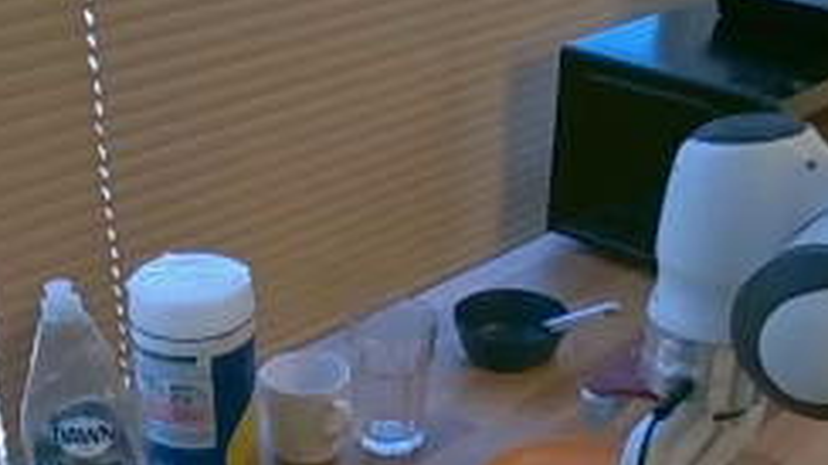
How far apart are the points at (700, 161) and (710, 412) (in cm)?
16.7
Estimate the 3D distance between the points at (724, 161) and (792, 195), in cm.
4.5
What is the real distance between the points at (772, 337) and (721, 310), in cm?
10.7
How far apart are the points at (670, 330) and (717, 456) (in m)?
0.115
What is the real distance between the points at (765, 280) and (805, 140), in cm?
11.2
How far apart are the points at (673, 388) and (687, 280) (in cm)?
7.1
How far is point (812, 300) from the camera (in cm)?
72.3
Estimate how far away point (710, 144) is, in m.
0.812
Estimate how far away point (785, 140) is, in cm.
79.7
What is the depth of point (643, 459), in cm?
84.5
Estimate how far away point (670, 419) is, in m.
0.863
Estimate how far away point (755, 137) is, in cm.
80.2
